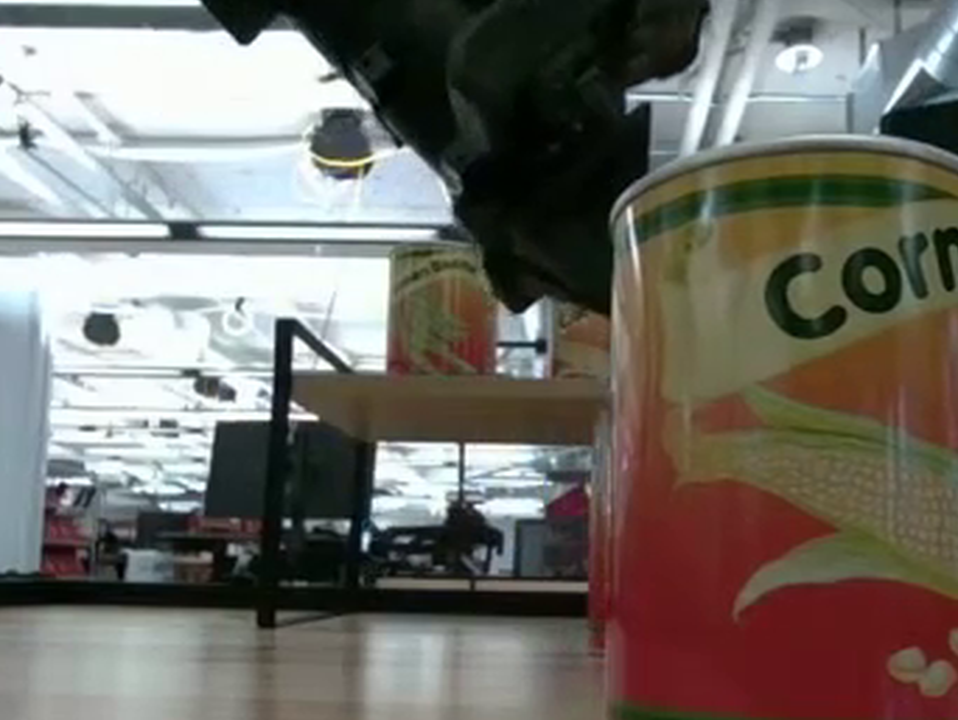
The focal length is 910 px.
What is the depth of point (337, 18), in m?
0.300
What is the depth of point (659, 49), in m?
0.326
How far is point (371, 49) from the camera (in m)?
0.295
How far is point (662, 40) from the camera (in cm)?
32.1
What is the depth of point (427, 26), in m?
0.291
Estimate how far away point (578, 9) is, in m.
0.224
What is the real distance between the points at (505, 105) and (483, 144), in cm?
1.4
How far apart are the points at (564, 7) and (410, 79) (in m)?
0.089
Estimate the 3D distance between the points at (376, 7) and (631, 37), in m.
0.092
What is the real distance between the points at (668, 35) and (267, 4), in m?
0.145
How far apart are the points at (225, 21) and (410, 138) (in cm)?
8.2
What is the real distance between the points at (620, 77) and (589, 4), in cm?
11.6
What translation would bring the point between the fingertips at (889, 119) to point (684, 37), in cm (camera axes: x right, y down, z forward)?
-11.0, 1.3, -10.5
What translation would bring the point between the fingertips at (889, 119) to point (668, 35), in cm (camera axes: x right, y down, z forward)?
-11.7, 1.5, -11.2
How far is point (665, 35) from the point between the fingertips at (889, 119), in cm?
16.4
